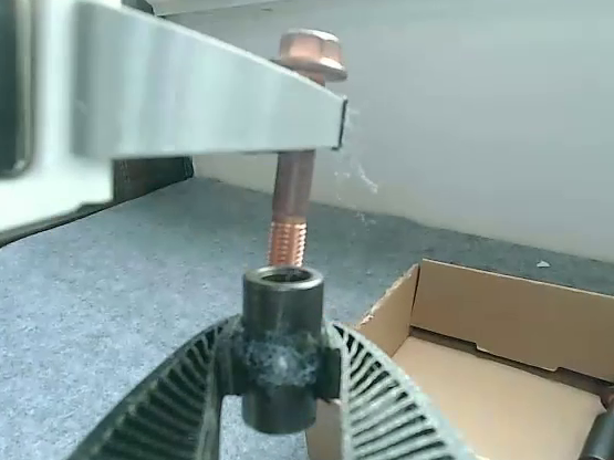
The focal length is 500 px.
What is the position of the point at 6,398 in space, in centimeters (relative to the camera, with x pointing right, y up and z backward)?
(-20.9, -11.7, -34.8)

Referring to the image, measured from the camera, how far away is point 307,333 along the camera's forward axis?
10.7 centimetres

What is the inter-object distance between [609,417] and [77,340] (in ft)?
1.22

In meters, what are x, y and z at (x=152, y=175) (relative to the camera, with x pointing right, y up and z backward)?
(-0.234, 0.083, -0.759)

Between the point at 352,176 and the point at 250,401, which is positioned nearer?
the point at 250,401

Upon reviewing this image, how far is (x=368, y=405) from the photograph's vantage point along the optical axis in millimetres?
94

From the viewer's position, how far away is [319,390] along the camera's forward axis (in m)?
0.11

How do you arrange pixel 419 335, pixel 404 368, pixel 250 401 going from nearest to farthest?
pixel 250 401 → pixel 404 368 → pixel 419 335

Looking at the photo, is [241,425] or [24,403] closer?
[241,425]

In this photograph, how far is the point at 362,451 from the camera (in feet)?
0.27

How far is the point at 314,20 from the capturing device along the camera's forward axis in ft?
1.80

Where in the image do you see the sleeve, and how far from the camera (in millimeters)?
[280, 338], 105 millimeters

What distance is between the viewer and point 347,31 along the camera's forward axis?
1.728 feet

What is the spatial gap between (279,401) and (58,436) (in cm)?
26.6

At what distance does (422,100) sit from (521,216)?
0.487 feet

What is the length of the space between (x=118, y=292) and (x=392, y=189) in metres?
0.30

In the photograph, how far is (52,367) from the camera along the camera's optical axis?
14.73 inches

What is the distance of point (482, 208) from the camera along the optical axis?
1.627 ft
